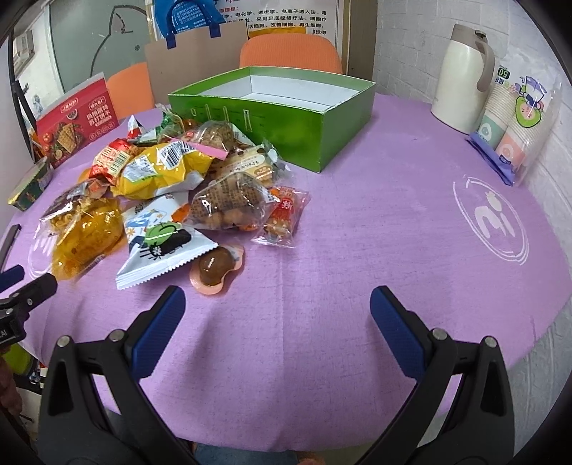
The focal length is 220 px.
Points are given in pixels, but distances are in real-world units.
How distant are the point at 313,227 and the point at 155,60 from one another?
3.019 ft

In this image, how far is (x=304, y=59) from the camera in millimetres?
584

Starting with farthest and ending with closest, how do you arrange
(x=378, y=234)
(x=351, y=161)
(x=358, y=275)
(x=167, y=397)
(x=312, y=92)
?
(x=312, y=92), (x=351, y=161), (x=378, y=234), (x=358, y=275), (x=167, y=397)

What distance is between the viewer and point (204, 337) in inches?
4.92

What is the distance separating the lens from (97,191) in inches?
7.07

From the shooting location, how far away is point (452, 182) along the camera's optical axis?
0.703 feet

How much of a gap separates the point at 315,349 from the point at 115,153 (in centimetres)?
29.7

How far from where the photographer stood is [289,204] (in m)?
0.168

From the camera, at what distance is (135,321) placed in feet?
0.229

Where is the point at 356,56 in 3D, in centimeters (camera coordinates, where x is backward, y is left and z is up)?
(-79.2, -39.7, 82.7)

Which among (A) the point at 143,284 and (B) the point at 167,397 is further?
(A) the point at 143,284

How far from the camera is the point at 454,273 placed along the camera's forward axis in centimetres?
14.0

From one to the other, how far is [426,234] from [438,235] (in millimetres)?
15

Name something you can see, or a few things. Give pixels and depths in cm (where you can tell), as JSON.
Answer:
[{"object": "table", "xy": [375, 222], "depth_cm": 18.0}, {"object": "empty green box", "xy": [286, 104]}]

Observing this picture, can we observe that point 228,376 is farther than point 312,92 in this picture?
No

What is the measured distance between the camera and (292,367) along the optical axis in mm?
112

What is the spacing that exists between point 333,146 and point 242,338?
208mm

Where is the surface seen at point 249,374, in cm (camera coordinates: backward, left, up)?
(-10.9, 1.6, -9.0)
